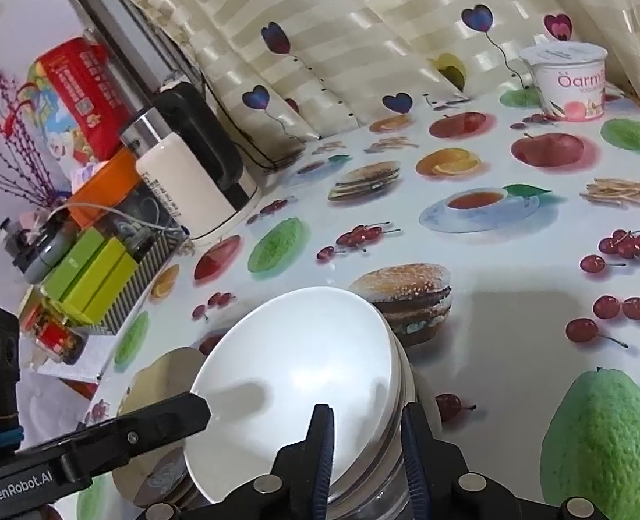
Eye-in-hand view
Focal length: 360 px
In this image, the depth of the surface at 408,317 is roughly 249 millimeters.
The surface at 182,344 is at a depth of 386 millimeters.
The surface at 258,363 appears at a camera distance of 183 millimeters.
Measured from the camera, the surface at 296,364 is 182 millimeters away.
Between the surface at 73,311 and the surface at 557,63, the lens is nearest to the surface at 557,63.
